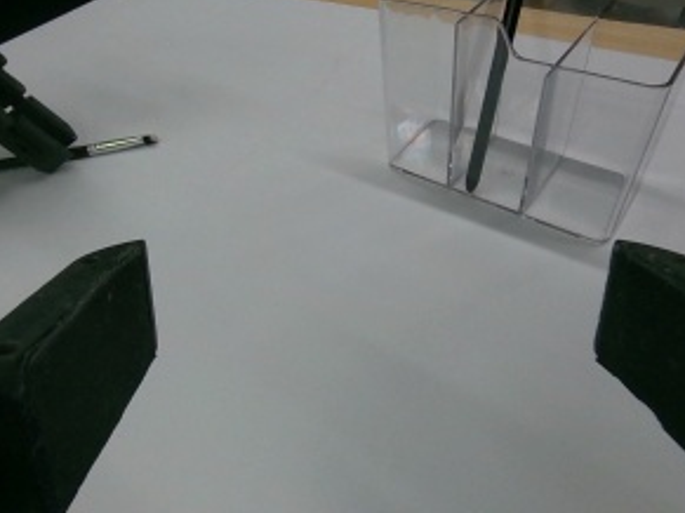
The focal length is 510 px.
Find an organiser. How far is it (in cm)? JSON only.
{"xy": [599, 50], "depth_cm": 24.4}
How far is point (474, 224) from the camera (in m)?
0.26
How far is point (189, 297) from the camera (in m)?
0.25
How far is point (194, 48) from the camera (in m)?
0.46
